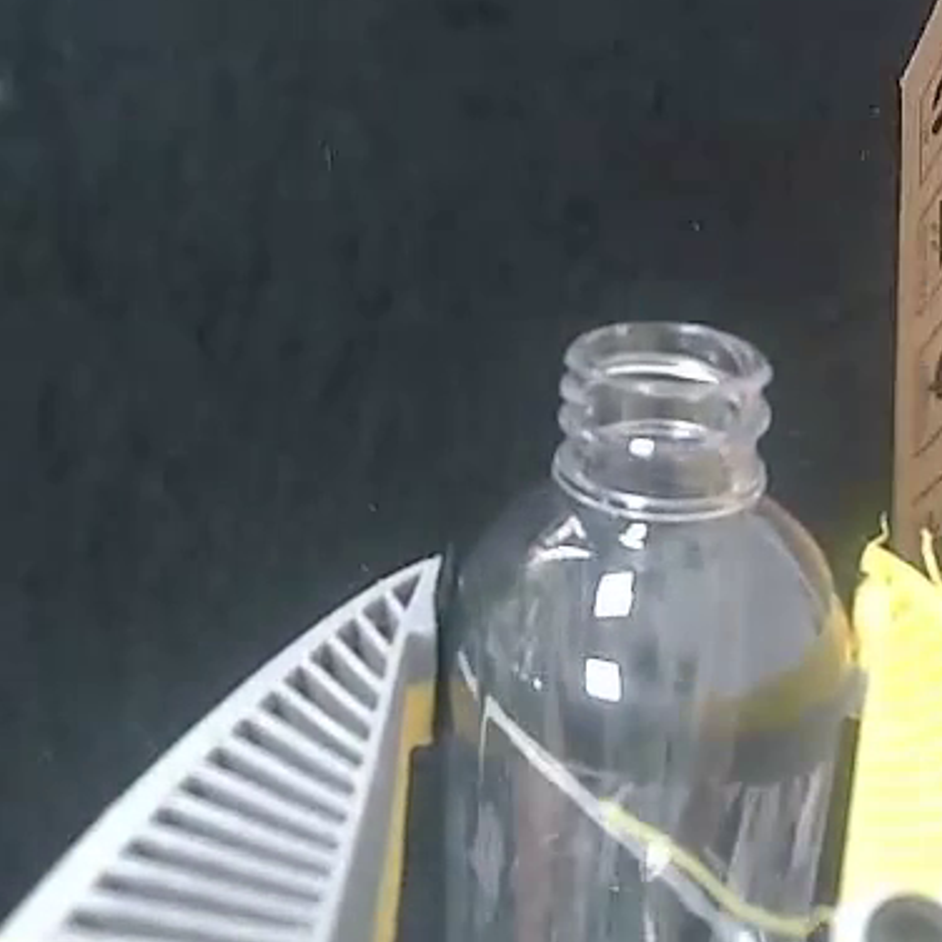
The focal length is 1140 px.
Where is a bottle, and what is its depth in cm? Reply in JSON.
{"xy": [647, 635], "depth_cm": 10.9}
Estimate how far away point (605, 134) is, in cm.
26.9
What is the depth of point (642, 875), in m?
0.109
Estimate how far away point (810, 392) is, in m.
0.248
